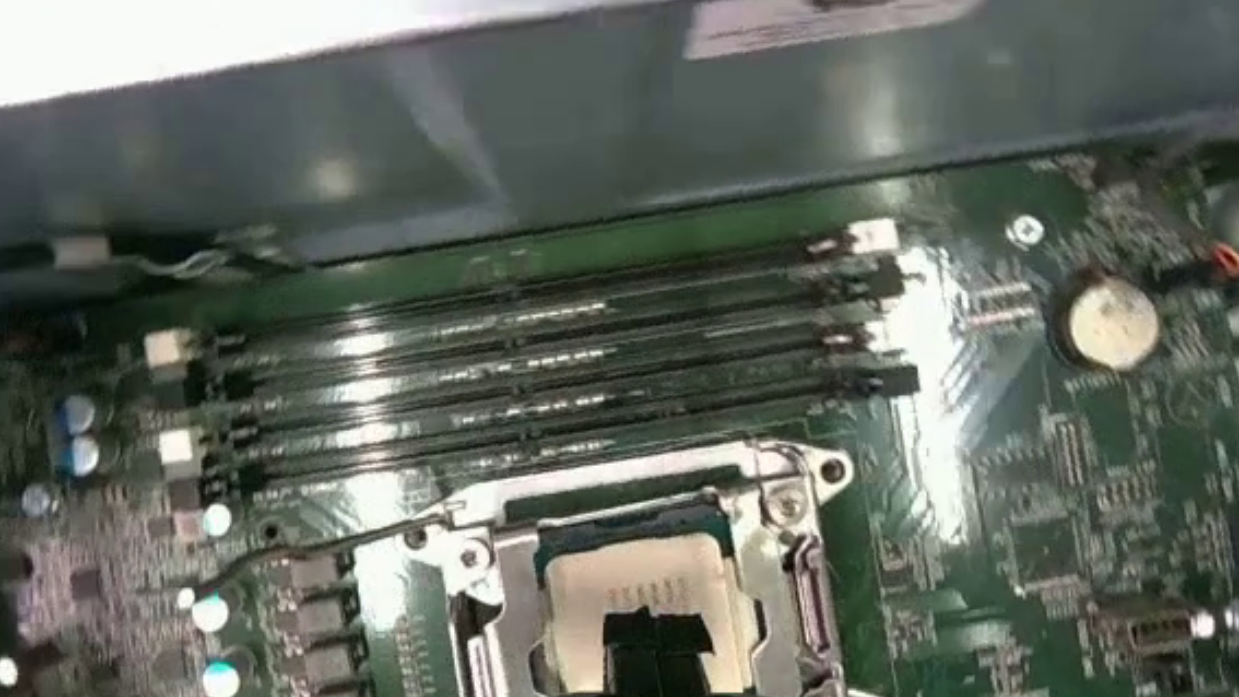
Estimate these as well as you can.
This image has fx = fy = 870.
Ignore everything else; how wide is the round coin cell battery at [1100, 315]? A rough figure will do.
0.02 m or so.
